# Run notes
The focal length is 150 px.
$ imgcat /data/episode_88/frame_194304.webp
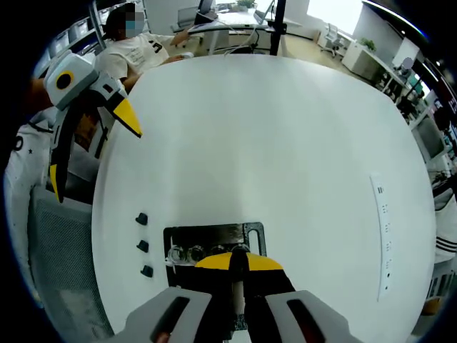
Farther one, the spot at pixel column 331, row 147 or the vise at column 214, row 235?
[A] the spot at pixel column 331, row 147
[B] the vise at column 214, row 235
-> [A] the spot at pixel column 331, row 147
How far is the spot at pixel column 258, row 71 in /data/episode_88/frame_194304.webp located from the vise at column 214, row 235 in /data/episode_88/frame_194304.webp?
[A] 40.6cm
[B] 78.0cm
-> [A] 40.6cm
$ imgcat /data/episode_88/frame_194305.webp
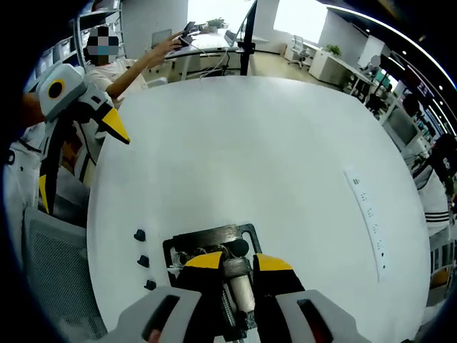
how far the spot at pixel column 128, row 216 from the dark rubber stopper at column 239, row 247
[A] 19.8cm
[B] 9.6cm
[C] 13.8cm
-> [A] 19.8cm
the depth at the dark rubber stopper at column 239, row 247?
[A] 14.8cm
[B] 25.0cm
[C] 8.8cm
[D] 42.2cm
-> [A] 14.8cm
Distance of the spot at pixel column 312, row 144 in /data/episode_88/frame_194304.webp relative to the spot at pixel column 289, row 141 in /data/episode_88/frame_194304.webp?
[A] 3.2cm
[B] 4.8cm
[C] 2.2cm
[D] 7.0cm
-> [B] 4.8cm
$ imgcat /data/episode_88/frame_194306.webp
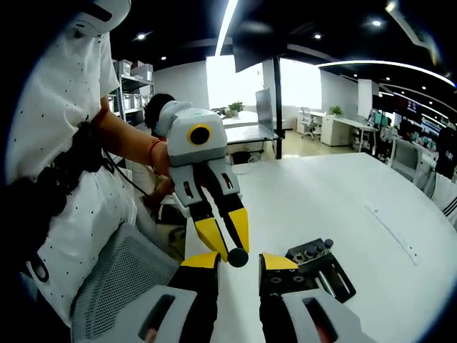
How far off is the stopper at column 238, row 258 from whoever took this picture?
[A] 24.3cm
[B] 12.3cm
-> [B] 12.3cm
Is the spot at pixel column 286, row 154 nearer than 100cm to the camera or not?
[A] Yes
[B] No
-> [B] No
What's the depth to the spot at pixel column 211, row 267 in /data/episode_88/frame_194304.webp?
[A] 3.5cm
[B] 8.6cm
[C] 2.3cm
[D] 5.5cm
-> [B] 8.6cm
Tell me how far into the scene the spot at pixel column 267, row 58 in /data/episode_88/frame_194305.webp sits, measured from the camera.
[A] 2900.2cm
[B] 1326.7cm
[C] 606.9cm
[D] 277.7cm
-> [D] 277.7cm
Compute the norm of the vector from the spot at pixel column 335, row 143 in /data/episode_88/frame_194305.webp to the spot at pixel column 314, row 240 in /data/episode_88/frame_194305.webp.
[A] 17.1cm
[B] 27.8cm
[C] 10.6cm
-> [B] 27.8cm
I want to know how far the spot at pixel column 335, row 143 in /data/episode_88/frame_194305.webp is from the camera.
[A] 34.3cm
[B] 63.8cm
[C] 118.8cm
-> [A] 34.3cm
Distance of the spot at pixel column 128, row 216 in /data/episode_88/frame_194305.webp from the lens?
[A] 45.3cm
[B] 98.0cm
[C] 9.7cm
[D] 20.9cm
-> [D] 20.9cm
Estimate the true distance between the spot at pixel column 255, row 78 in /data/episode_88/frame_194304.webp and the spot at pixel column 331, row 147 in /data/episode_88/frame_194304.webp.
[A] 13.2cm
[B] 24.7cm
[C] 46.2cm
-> [B] 24.7cm
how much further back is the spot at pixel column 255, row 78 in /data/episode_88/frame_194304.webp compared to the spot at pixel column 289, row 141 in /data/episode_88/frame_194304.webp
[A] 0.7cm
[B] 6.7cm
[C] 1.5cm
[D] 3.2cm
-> [B] 6.7cm
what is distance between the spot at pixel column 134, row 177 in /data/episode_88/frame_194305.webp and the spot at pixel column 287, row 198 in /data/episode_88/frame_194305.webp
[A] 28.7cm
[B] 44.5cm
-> [A] 28.7cm
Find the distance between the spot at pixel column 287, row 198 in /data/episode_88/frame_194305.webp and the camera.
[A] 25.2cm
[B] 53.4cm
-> [A] 25.2cm
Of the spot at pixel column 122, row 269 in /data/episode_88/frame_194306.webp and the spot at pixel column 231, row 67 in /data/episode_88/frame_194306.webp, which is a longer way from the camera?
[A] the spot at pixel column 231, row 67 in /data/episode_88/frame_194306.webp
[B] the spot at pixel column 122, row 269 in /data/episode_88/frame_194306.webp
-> [A] the spot at pixel column 231, row 67 in /data/episode_88/frame_194306.webp
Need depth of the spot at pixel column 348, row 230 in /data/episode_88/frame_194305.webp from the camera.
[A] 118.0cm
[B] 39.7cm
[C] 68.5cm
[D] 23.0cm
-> [D] 23.0cm
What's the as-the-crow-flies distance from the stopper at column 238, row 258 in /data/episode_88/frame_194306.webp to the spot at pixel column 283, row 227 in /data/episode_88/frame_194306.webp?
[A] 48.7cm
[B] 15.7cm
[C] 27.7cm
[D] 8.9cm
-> [C] 27.7cm
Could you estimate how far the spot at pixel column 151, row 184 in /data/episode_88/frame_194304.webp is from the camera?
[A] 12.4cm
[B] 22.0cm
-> [B] 22.0cm
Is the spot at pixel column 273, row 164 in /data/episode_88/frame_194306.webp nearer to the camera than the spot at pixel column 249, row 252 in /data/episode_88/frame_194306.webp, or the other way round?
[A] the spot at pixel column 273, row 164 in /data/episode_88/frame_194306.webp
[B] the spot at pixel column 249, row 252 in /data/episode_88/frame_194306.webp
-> [B] the spot at pixel column 249, row 252 in /data/episode_88/frame_194306.webp
